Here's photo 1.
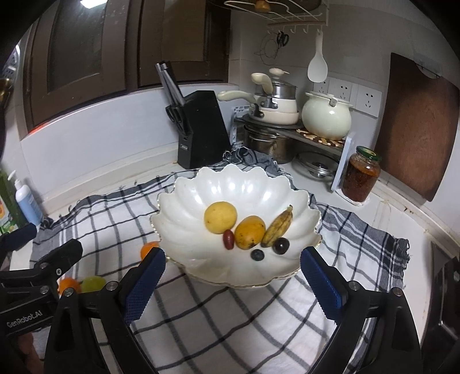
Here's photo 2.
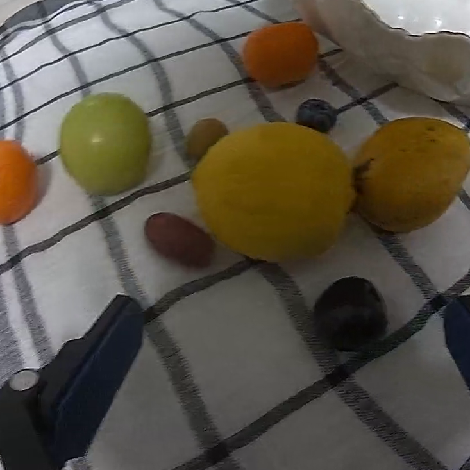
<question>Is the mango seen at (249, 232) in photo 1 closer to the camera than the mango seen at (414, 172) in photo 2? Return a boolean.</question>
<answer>False</answer>
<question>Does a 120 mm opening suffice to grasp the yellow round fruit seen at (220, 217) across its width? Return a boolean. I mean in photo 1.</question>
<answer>True</answer>
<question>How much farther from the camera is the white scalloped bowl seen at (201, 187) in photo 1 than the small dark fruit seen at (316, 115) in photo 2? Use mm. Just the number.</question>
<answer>166</answer>
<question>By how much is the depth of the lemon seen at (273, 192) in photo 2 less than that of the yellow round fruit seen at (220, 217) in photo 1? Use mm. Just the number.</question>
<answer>155</answer>
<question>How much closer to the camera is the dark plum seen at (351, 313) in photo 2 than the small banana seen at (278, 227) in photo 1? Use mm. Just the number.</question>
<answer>165</answer>
